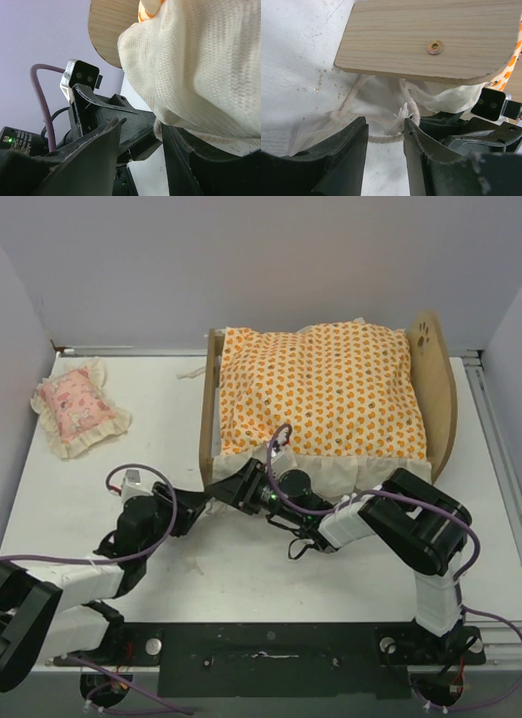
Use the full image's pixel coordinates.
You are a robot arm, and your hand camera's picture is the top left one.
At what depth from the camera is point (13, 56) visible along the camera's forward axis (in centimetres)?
53.9

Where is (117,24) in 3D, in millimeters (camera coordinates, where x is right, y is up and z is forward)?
(-9, 51, 124)

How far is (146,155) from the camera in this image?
208 mm

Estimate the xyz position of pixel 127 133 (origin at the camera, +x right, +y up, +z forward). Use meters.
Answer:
(-0.002, -0.034, 0.167)

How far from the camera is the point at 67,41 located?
1.817 ft

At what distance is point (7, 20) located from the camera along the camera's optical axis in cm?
50.4

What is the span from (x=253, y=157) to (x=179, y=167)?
1.90 inches

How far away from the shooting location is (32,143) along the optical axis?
0.239 meters

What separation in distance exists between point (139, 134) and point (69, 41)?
0.486 m

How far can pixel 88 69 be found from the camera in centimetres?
27.2

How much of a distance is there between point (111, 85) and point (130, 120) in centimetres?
47.0

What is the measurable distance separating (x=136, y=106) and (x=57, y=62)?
0.301 m

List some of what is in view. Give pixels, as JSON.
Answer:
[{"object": "cream ruffle", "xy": [226, 69]}]

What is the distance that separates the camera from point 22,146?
229mm

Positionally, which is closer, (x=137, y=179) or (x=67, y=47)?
(x=137, y=179)

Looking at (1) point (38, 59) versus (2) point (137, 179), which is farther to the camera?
(1) point (38, 59)

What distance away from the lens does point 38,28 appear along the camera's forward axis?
526mm

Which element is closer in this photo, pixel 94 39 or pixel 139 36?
pixel 139 36
